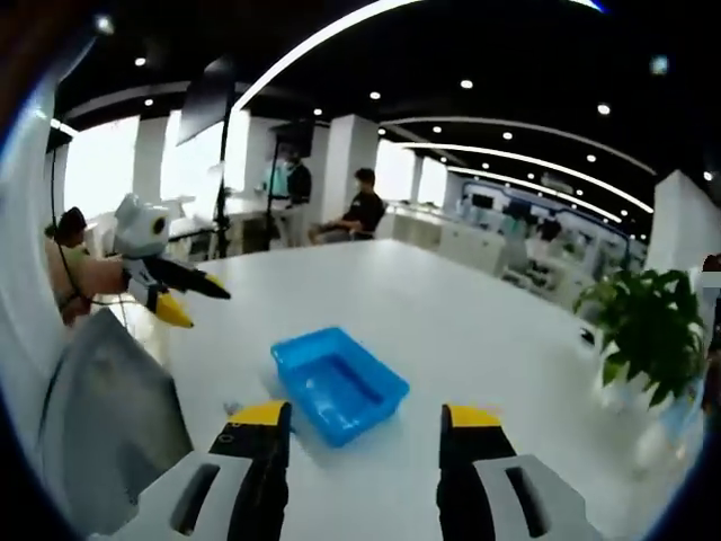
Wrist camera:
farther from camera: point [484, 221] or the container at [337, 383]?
point [484, 221]

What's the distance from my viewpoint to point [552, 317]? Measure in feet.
2.2ft

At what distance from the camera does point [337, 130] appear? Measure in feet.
11.2ft

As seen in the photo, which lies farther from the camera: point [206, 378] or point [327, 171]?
point [327, 171]

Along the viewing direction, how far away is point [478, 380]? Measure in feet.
1.2ft

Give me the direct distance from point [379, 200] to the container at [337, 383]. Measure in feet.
6.9ft

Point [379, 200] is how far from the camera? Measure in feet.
7.2ft

